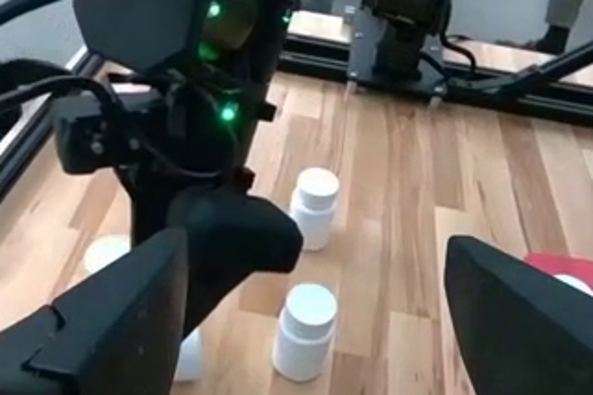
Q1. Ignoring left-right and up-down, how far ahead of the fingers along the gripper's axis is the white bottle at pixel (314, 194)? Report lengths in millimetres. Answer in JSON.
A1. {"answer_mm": 371}

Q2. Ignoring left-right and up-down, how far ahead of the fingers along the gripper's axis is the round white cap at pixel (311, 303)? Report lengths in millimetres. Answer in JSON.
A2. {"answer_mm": 263}

